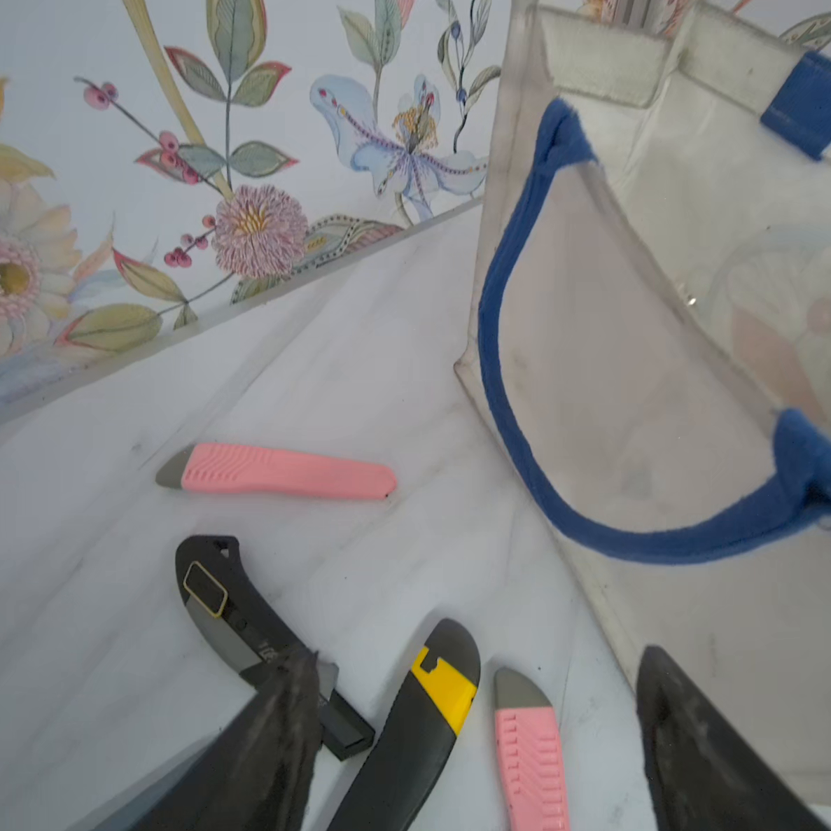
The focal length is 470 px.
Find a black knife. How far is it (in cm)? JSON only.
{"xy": [236, 617], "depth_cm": 26.8}
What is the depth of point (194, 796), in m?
0.06
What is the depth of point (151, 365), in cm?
38.1
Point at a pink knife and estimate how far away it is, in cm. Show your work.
Location: (528, 757)
Endpoints: (497, 758), (562, 750)
Apparent size = √((562 − 497)² + (758 − 750)²) = 65 px
Physical size ≈ 3.5 cm
Distance = focal length × physical size ÷ apparent size = 470 × 3.5 ÷ 65 = 25.3 cm
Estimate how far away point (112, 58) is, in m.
0.30
